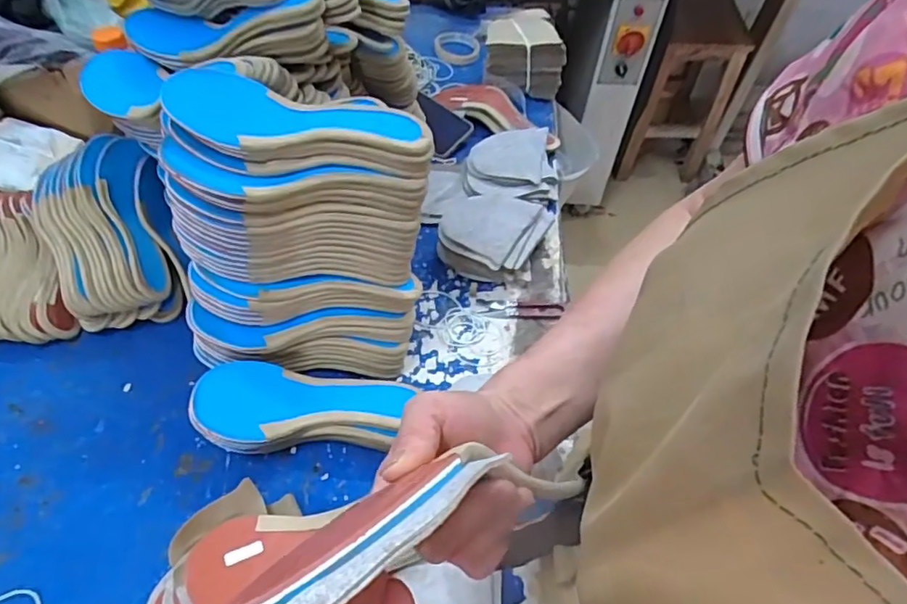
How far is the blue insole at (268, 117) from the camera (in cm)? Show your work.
Edges: (168, 78), (417, 142)
Physical size ≈ 22.6 cm
Size in pixels = √((417 − 168)² + (142 − 78)²) = 257 px
Focal length ≈ 570 px
Distance from the camera = focal length × physical size / size in pixels = 570 × 22.6 / 257 = 50.1 cm
